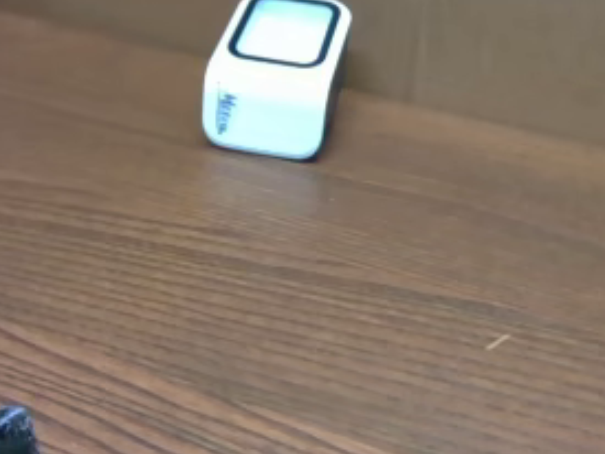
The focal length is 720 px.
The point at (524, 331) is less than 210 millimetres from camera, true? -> No
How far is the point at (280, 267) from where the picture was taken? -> 413 millimetres
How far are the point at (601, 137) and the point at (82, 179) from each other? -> 403 millimetres
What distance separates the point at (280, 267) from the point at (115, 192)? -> 130 millimetres
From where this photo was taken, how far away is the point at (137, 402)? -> 327 millimetres
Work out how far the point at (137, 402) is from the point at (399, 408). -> 116 millimetres
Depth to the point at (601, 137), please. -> 570 millimetres
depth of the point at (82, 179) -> 483 millimetres
